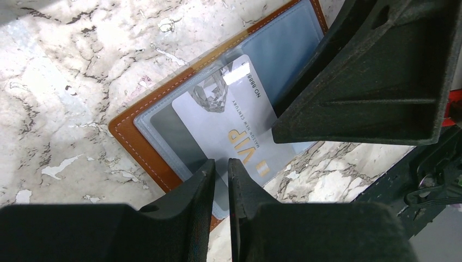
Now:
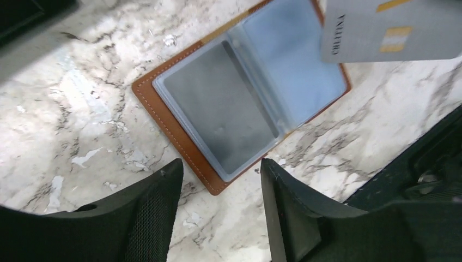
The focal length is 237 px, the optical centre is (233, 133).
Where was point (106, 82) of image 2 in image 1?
[85, 74]
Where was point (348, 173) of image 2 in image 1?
[352, 178]
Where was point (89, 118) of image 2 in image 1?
[64, 120]
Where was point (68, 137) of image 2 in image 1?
[36, 143]
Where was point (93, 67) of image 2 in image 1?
[68, 56]
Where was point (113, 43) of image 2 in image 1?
[93, 26]
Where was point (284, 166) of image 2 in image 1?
[287, 172]
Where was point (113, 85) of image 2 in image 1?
[94, 79]
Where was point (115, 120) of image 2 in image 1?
[97, 122]
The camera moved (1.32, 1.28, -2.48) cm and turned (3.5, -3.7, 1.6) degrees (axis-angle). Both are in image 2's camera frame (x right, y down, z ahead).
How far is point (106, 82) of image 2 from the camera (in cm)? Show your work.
Match in image 1: (85, 74)
Lens distortion: small
With the camera's turn undone = (85, 74) rotated by (-3.5, 3.7, -1.6) degrees = (106, 95)
Disparity in y = 95 - 82 = 13 px
Pixels from centre = 95 - 133 = -38 px
Depth = (focal length * move down - pixels from centre * move ahead) / disparity = (237 * 1.28 - (-38) * (-2.48)) / 13 = (303.36 - 94.24) / 13 = 209.12 / 13 = 16.1 cm
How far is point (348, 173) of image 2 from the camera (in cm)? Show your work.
Match in image 1: (352, 178)
Lens distortion: small
With the camera's turn undone = (352, 178) rotated by (-3.5, 3.7, -1.6) degrees = (375, 191)
Disparity in x = 375 - 348 = 27 px
Pixels from centre = 375 - 233 = 142 px
Depth = (focal length * move right - pixels from centre * move ahead) / disparity = (237 * 1.32 - 142 * (-2.48)) / 27 = (312.84 - (-352.16)) / 27 = 665 / 27 = 24.6 cm
